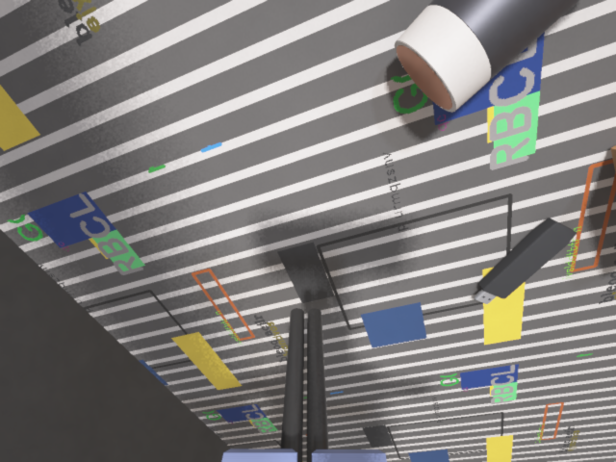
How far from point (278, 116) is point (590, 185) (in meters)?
0.12

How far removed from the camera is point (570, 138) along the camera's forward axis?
9.6 cm

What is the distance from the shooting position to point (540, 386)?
6.81 inches

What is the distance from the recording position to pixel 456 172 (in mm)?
104

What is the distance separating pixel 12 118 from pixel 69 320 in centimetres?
42.4

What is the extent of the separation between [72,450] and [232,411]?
343 mm

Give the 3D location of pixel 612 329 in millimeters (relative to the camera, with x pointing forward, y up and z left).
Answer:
(145, -53, -165)

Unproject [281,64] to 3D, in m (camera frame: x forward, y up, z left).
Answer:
(0.088, 0.055, 0.009)

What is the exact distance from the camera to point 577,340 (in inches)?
5.90

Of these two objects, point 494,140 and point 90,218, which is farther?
point 90,218

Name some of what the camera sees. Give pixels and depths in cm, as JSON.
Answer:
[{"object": "plug", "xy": [525, 260], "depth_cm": 11.7}]

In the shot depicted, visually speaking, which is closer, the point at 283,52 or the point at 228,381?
the point at 283,52

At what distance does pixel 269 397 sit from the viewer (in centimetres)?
19.1

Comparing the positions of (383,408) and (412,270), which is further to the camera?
(383,408)

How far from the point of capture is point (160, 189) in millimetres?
112

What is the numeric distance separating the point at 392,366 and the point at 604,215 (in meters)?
0.13

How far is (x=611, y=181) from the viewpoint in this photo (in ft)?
0.34

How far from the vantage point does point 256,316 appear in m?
0.15
